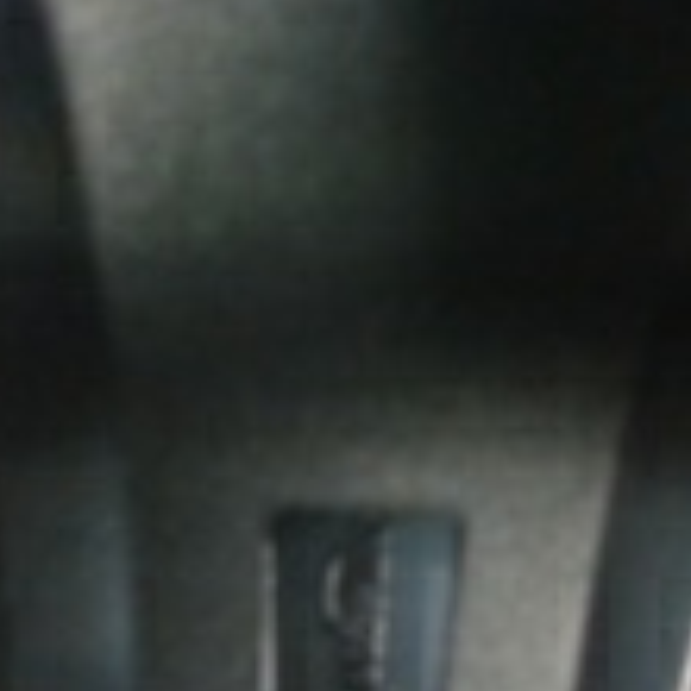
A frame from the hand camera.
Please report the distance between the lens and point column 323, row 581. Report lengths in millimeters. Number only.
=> 49
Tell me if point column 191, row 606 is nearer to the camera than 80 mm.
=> yep
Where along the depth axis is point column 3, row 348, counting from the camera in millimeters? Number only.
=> 44
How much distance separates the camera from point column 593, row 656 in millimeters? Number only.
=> 51
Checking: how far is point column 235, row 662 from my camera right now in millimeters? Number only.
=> 51
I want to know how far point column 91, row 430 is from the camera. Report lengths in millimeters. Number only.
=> 45
